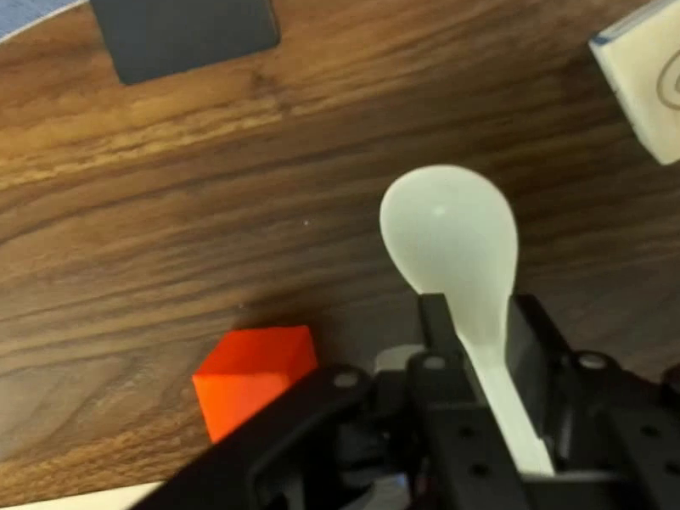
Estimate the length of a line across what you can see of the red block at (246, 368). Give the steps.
Physical span ≈ 3.9 cm
Opposite edges: (199, 404), (305, 325)
Span in pixels = √((305 − 199)² + (404 − 325)²) = 132 px
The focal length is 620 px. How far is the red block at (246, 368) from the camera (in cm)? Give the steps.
Distance from the camera = focal length × physical span / span in pixels = 620 × 3.9 / 132 = 18.3 cm
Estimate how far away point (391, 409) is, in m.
0.121
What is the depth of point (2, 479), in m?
0.247
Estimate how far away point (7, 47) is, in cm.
17.8
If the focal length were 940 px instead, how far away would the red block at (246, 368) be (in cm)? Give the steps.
Distance from the camera = focal length × physical span / span in pixels = 940 × 3.9 / 132 = 27.8 cm
